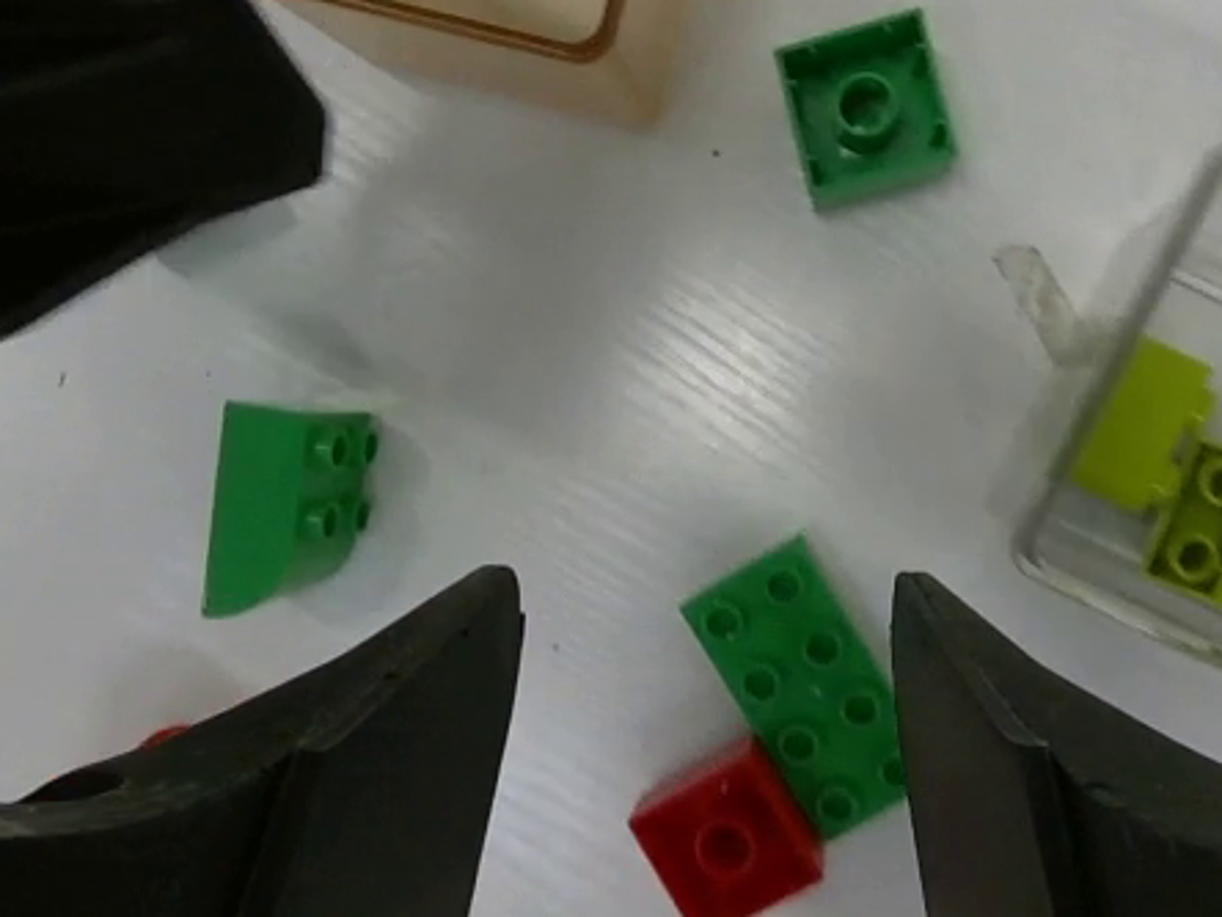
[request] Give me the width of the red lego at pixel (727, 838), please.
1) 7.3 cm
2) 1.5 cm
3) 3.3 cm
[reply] 3) 3.3 cm
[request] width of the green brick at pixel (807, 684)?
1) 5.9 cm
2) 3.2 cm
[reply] 2) 3.2 cm
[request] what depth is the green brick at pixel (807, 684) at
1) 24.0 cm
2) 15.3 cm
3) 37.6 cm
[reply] 1) 24.0 cm
